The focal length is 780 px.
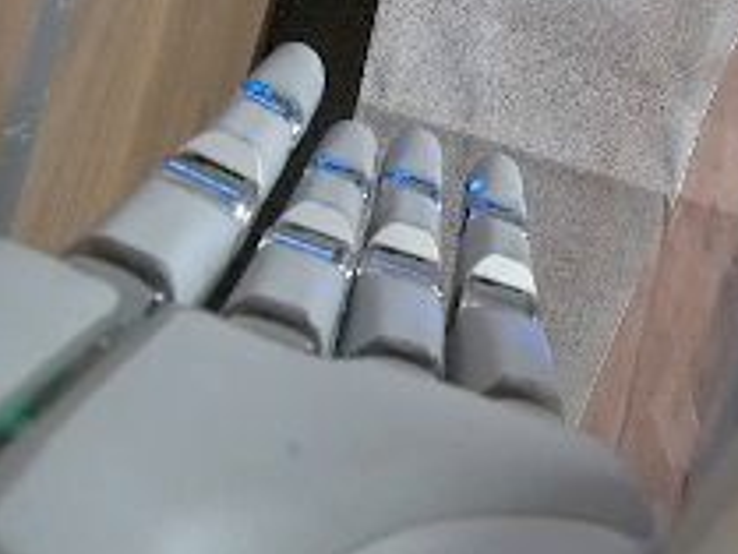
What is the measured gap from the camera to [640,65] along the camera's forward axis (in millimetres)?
429

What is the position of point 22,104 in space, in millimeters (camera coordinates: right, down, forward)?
(-97, -48, 251)

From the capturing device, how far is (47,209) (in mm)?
290

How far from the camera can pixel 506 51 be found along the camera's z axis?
435 millimetres

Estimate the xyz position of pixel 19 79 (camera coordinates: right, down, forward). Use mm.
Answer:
(-96, -54, 245)

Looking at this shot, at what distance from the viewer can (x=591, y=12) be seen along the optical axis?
42.7cm

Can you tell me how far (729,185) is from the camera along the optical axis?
17.11 inches

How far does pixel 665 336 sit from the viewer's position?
1.480 feet

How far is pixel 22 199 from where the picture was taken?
27.0cm

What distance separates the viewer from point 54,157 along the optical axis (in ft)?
0.925

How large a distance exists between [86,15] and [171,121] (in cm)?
10.7

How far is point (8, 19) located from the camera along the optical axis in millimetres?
230

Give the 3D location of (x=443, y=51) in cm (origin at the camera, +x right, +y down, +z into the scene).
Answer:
(4.3, -12.0, 43.7)
